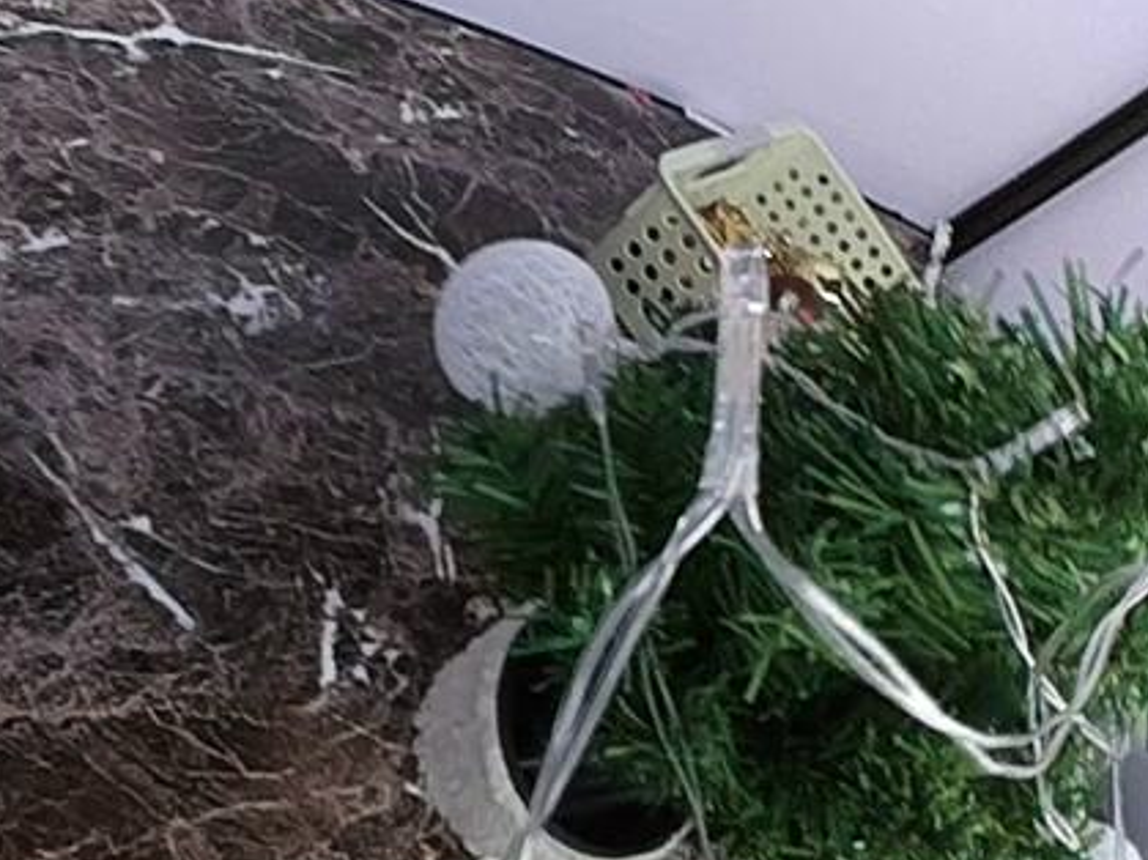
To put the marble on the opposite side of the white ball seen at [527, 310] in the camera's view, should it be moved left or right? right
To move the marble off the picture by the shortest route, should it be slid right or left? left
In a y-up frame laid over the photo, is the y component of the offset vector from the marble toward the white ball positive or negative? positive
